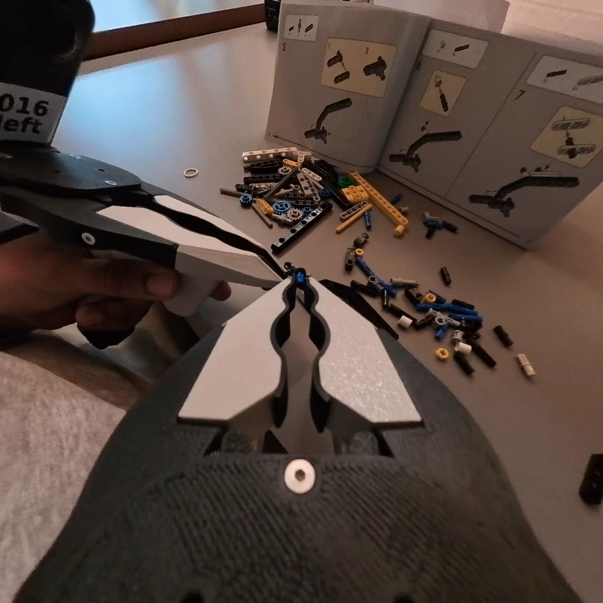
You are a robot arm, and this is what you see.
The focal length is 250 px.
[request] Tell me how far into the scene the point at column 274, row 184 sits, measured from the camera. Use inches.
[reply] 11.3 inches.
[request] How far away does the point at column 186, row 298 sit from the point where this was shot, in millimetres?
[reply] 160 millimetres.
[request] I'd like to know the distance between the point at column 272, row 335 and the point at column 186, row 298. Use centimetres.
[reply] 9.4 centimetres.
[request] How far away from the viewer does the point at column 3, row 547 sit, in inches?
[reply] 3.3 inches.
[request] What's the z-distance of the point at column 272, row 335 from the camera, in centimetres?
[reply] 9.1 centimetres.
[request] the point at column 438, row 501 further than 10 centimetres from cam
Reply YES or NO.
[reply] NO.
